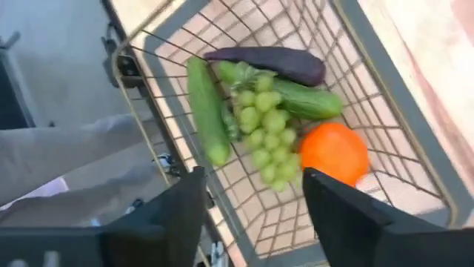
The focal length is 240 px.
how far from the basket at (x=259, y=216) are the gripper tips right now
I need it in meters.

0.266 m

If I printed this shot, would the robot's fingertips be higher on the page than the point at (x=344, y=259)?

yes

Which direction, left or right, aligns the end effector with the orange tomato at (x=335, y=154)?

right

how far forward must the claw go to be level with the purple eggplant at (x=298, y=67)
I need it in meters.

0.191 m

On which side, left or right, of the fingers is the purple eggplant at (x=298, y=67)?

right

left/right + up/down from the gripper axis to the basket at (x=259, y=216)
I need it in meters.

0.024 m right and 0.180 m down

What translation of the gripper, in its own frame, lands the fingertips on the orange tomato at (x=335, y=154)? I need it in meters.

0.090 m right, 0.048 m down and 0.126 m forward

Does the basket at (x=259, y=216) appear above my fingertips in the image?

no

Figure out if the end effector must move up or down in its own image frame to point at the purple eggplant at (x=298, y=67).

up

